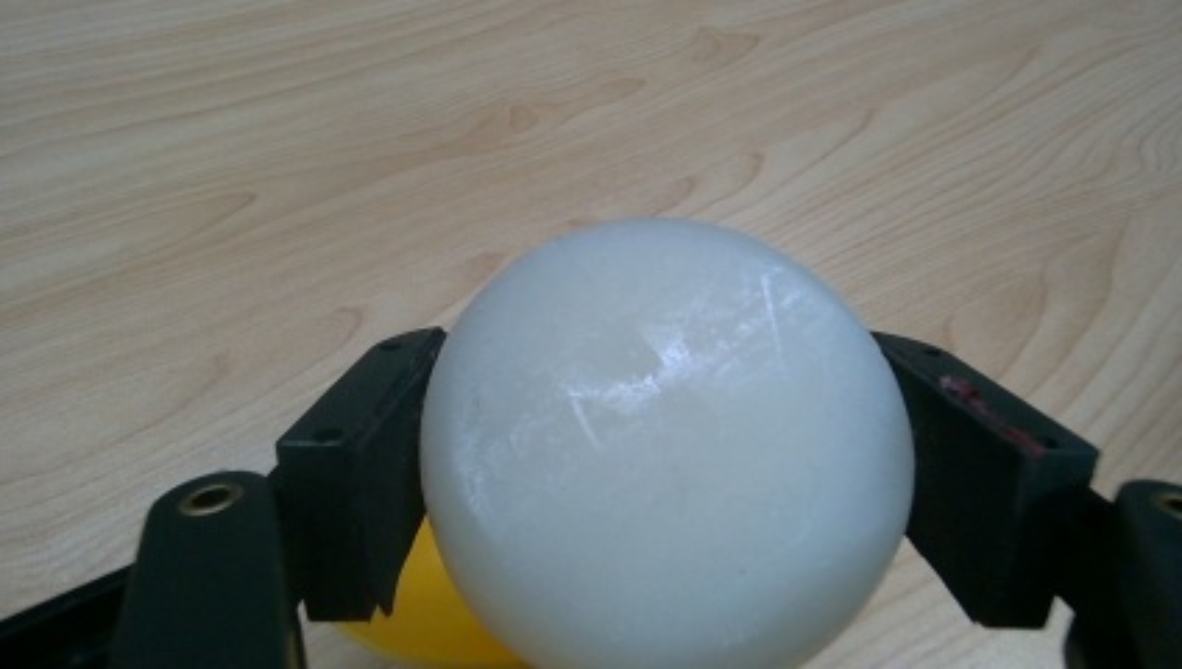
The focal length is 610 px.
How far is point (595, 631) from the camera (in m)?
0.065
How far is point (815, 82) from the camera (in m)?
0.274
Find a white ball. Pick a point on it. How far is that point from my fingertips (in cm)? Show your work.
Where the fingertips would meet: at (642, 375), depth ≈ 11.4 cm
White ball: at (667, 433), depth ≈ 7.1 cm
Forward = object depth − fingertip depth = 7.1 − 11.4 = -4.3 cm
Right of the fingertips ≈ -0.1 cm
Down from the fingertips ≈ 0.4 cm
Straight-line distance = √(forward² + right² + down²) = √((-4.3)² + (-0.1)² + 0.4²) = 4.3 cm
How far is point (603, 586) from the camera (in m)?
0.066
